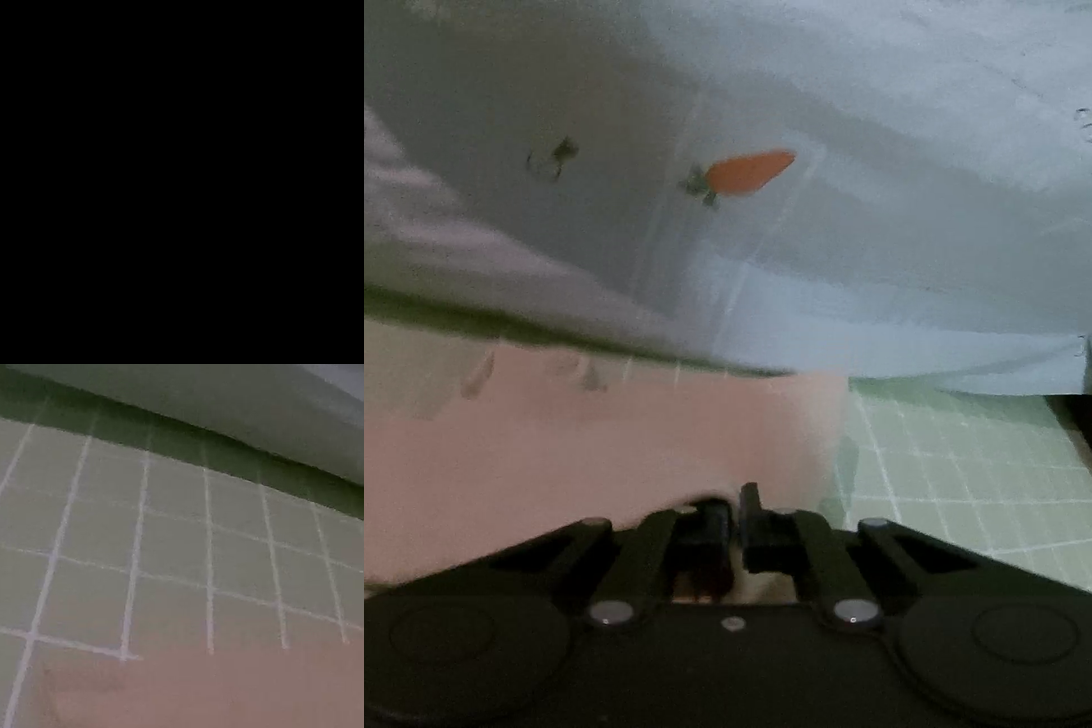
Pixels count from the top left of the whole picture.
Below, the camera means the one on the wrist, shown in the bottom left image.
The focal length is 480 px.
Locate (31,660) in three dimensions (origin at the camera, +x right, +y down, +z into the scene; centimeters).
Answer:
(-5.8, 4.4, 17.6)

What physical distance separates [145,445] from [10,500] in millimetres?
103

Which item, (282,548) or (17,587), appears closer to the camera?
(17,587)

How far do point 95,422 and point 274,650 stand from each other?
0.621 feet

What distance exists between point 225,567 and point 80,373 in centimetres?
15.3

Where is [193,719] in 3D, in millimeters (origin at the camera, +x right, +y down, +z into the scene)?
(6, 67, 178)

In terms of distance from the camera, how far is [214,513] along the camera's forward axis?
27.5cm

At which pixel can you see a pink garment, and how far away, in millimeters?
[290, 713], 194 millimeters

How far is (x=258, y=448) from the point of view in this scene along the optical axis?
32.2 cm

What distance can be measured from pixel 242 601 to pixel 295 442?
0.125m

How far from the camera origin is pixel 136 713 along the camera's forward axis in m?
0.173

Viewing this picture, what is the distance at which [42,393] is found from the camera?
323mm

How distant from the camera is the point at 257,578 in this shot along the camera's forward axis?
24.7 cm

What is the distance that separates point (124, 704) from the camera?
174mm

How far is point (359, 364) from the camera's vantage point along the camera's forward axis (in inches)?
10.13

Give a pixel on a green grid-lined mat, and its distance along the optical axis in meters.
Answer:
(2, 552), 0.210 meters

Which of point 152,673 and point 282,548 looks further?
point 282,548

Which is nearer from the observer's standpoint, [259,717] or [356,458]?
[259,717]

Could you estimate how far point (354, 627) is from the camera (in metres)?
0.245
